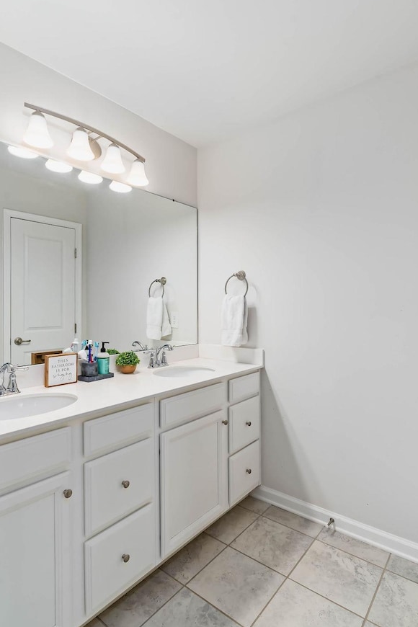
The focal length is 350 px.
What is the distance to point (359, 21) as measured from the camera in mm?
1428

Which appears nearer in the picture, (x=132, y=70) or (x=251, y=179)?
(x=132, y=70)

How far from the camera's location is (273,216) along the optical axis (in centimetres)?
214

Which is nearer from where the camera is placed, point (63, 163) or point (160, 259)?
point (63, 163)

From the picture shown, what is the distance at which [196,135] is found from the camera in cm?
232

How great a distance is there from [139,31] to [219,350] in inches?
69.1

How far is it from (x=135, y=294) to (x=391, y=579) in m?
1.90

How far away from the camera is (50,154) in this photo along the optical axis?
1679 millimetres

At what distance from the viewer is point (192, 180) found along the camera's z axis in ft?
8.19

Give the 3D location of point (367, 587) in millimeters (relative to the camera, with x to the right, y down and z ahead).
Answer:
(689, 1187, 1507)

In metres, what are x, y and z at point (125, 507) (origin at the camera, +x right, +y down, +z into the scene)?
(-0.33, 0.76, 1.37)

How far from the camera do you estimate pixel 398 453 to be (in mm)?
1720

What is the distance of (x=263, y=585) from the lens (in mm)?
1521

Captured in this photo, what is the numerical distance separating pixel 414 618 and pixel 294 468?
0.82 metres

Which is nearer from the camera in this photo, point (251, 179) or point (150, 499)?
point (150, 499)

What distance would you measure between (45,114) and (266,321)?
1.59 meters

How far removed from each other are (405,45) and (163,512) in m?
2.32

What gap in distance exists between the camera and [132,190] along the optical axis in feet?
6.84

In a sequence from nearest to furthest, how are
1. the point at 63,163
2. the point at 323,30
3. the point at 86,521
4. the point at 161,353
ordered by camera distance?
the point at 86,521, the point at 323,30, the point at 63,163, the point at 161,353

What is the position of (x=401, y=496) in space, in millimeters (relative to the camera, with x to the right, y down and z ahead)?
(945, 897, 1708)

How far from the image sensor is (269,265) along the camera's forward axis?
2155 millimetres

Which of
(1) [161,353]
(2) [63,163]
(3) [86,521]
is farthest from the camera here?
(1) [161,353]

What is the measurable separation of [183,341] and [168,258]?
0.58 metres
